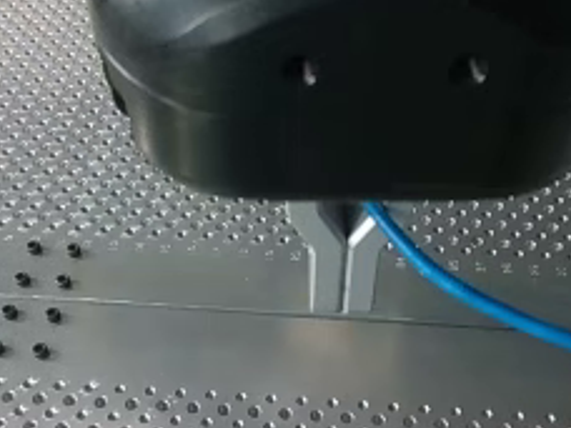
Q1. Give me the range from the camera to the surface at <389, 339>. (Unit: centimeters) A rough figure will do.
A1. about 52 cm

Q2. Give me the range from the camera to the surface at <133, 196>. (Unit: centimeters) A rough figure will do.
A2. about 62 cm

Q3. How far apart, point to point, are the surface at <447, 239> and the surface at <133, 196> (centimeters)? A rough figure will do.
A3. about 25 cm

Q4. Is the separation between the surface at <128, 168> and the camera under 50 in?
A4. yes

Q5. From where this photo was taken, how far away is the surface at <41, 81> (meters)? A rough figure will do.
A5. about 0.72 m

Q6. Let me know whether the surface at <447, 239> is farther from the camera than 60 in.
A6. no

